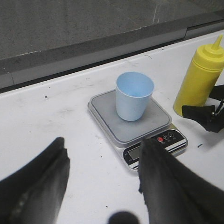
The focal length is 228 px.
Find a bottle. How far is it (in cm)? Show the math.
Position in the image: (200, 79)
Edge pixels: (193, 57), (221, 71)
Apparent size = sqrt((221 - 193)**2 + (71 - 57)**2) = 31 px
True size ~ 6.1 cm
Depth = focal length * true size / apparent size = 228 * 6.1 / 31 = 44.9 cm
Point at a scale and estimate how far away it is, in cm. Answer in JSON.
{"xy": [139, 135], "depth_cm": 45.6}
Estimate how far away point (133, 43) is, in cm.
68.3
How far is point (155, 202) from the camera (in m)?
0.094
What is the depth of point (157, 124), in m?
0.480
